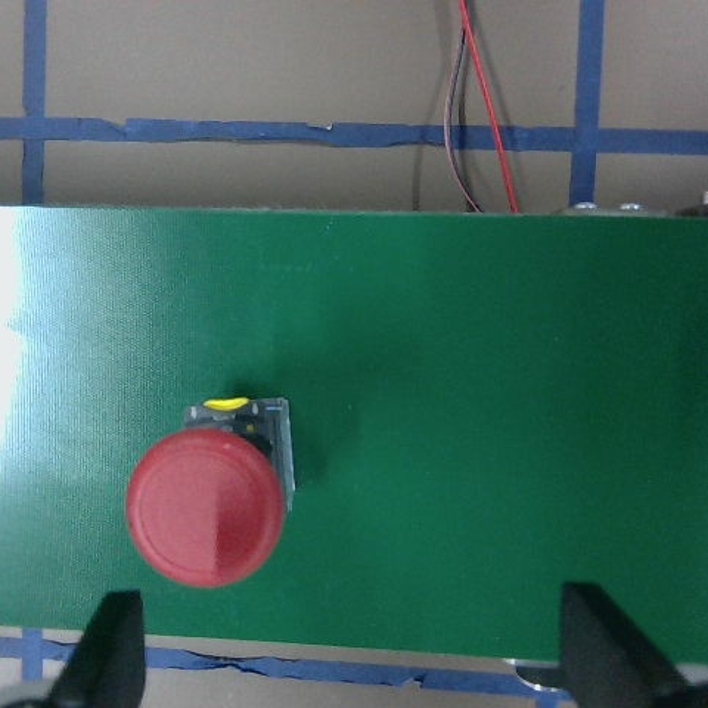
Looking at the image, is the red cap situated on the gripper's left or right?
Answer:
left
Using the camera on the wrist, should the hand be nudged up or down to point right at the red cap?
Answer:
up
